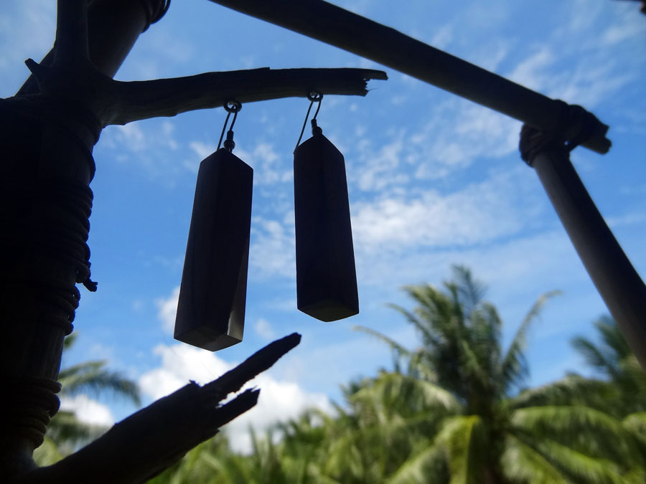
Estimate the distance from the camera to the driftwood branch located at (189, 87). [m] Format: JSON
Answer: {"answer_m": 0.163}
Depth reading at the hanging earring located at (217, 249)? [m] Format: JSON
Answer: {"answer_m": 0.134}
From the hanging earring located at (217, 249), how far is the spot at pixel (7, 113)? [m] Format: JSON
Answer: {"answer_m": 0.060}
what depth is the spot at pixel (23, 350) at
[m] Format: JSON
Answer: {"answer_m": 0.119}
